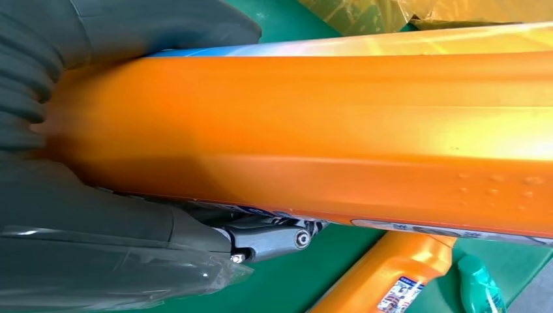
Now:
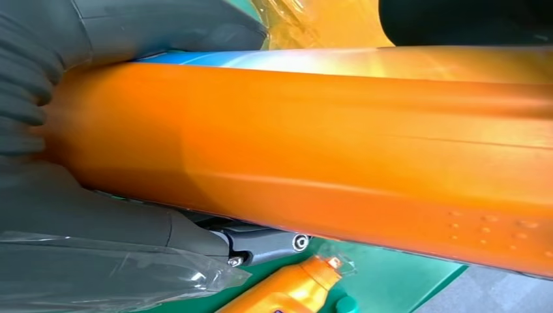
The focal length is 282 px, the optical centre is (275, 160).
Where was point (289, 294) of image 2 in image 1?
[410, 256]
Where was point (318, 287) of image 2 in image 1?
[440, 245]
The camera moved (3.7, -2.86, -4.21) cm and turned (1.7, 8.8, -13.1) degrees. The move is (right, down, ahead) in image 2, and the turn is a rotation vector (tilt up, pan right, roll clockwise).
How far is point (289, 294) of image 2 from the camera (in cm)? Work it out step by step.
Same point in image 1: (410, 256)
Lens distortion: small
With the camera's turn undone = (410, 256) rotated by (-1.7, -8.8, 13.1) degrees = (337, 282)
Shift in x = 337 - 289 = 48 px
Pixels from centre = 337 - 275 = 62 px
Depth = (focal length × move right - pixels from centre × move ahead) / shift = (282 × 3.7 - 62 × (-4.21)) / 48 = (1043.4 - (-261.02)) / 48 = 1304.42 / 48 = 27.2 cm
